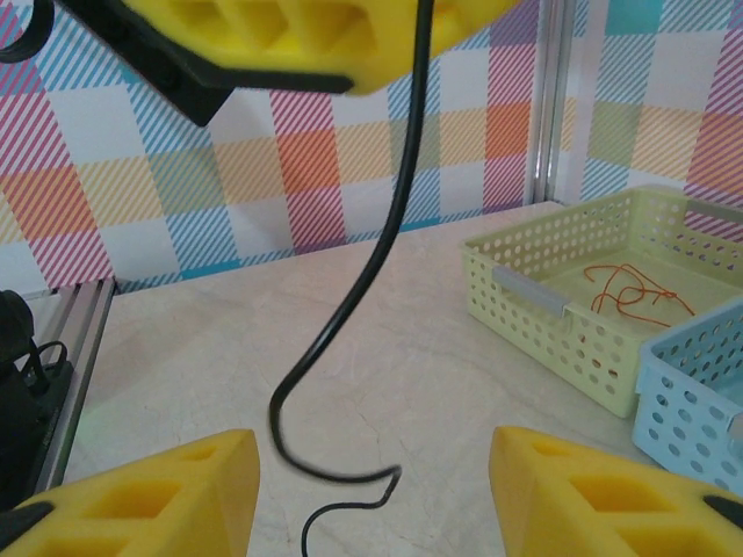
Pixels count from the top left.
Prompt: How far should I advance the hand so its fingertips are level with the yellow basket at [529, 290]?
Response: 26.2 cm

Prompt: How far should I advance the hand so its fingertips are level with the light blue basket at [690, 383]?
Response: 13.9 cm

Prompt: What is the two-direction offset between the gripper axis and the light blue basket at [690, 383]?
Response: right 18.3 cm, down 9.5 cm

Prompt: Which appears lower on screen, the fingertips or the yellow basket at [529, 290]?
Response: the fingertips

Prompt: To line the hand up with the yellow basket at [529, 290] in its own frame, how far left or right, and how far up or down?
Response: right 13.1 cm, down 9.9 cm

